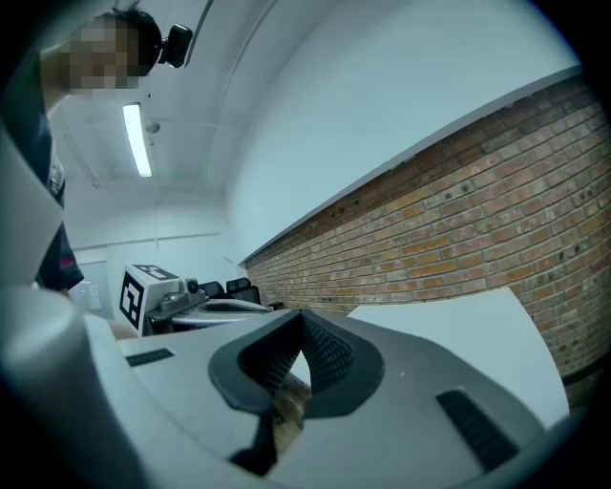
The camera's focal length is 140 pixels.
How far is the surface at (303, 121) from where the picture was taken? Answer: 34.9 in.
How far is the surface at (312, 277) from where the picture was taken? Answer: 46.9 in.
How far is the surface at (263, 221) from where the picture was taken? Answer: 58.0 in.
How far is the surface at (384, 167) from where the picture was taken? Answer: 23.0 in.
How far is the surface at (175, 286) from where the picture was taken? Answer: 5.6 in.
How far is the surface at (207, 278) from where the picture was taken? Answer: 88.2 in.
